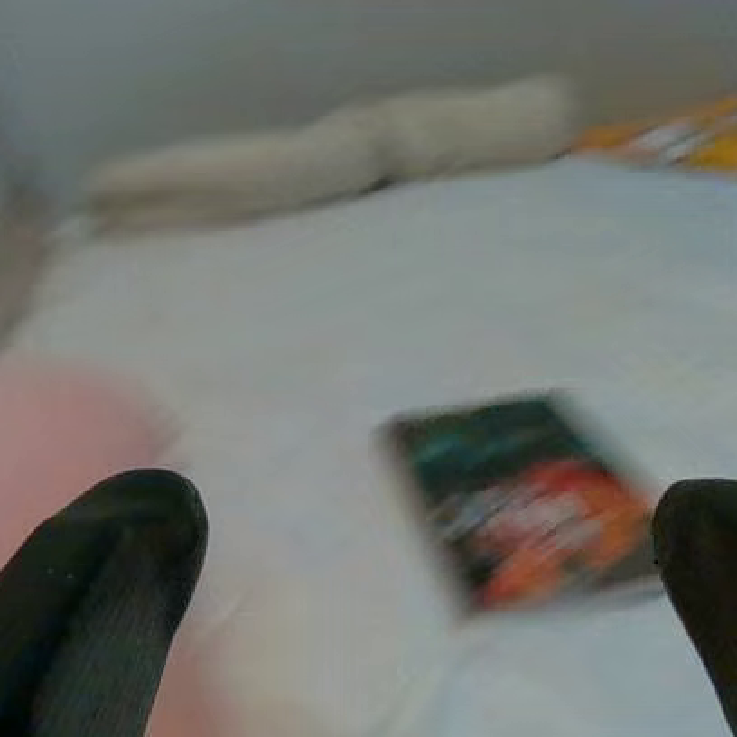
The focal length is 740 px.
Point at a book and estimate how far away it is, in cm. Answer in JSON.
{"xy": [535, 513], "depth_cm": 46.3}
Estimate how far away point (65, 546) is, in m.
0.075
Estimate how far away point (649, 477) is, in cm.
49.7
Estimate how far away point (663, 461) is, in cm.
51.4
